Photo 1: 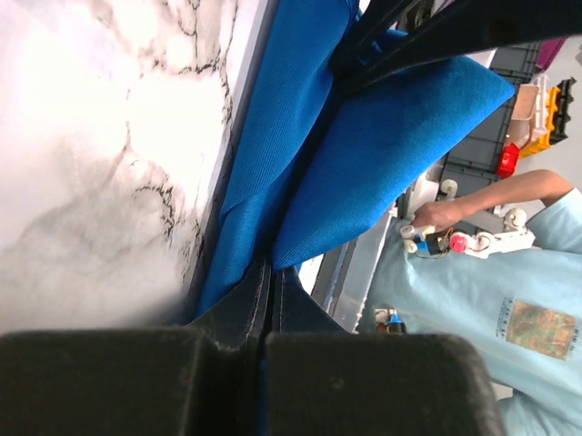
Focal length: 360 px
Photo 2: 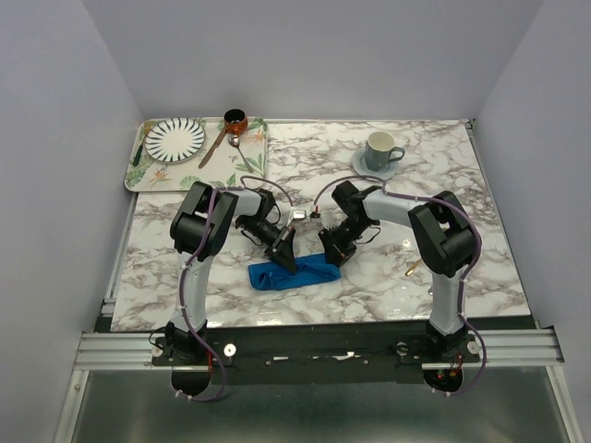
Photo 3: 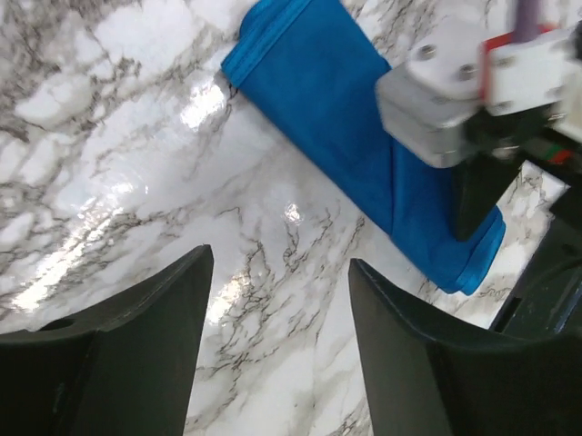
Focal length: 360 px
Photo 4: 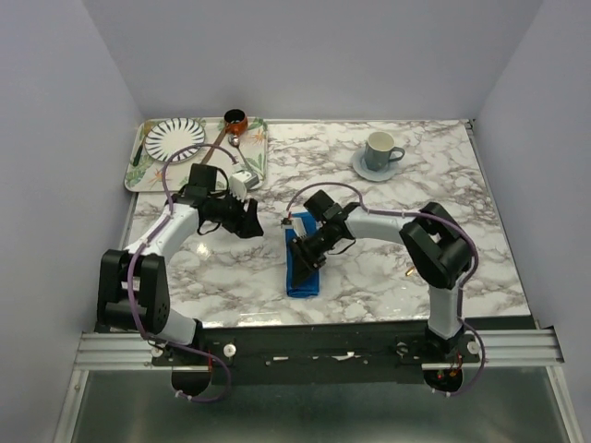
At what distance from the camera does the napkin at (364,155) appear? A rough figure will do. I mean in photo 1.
I'd estimate 14 centimetres.

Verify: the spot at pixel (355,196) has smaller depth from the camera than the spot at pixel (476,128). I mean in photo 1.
yes

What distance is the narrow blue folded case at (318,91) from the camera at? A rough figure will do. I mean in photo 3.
Approximately 23 centimetres.

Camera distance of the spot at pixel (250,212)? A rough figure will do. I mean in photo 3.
Close to 24 centimetres.

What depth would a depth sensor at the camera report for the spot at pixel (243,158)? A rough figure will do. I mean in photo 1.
Close to 11 centimetres.

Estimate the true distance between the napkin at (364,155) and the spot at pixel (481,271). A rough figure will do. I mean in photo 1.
About 90 centimetres, straight-line.

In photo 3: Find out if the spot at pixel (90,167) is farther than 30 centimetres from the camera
no

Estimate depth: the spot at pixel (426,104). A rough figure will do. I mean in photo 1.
14 centimetres from the camera.

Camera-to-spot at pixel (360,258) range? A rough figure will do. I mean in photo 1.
52 centimetres or so.

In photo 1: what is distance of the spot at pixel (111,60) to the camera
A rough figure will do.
6 centimetres from the camera.

